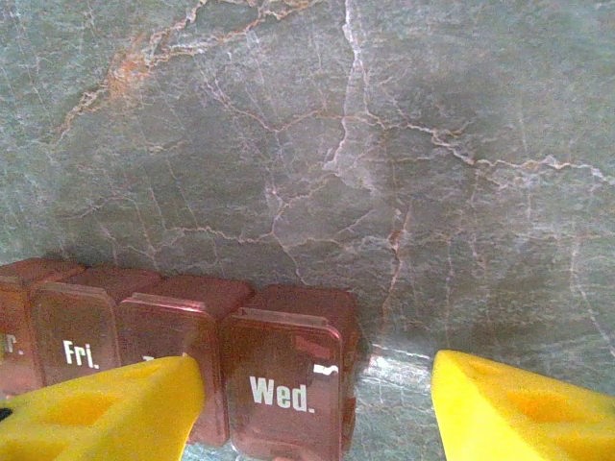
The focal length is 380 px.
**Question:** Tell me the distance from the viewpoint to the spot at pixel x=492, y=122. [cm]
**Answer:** About 8.0 cm from the camera.

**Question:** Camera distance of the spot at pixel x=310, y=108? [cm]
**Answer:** Maybe 9.0 cm.

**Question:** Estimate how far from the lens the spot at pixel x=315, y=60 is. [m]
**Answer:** It's about 0.088 m away.

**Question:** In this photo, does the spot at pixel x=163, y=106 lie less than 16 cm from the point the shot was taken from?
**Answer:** Yes.

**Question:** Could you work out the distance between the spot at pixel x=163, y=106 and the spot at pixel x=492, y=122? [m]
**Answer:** About 0.082 m apart.

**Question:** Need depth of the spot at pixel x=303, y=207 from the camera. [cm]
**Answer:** 9.7 cm.

